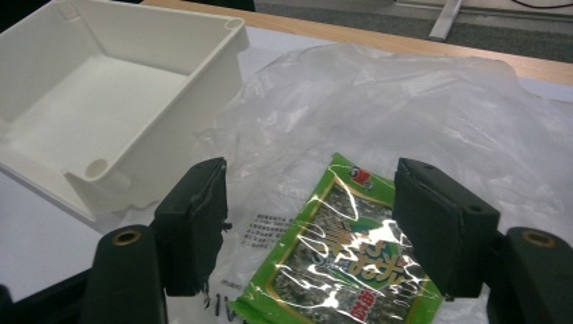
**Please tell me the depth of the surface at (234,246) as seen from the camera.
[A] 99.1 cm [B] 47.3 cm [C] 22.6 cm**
C

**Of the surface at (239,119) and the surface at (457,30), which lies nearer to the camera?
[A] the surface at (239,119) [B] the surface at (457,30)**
A

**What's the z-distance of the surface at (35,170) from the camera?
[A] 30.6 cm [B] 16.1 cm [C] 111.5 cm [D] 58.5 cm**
A

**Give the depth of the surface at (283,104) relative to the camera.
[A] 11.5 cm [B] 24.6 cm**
B

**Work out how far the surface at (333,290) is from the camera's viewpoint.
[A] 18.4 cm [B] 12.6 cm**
A

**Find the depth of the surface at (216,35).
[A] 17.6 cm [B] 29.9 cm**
B

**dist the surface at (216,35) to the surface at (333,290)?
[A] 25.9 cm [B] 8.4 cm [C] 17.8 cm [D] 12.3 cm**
A

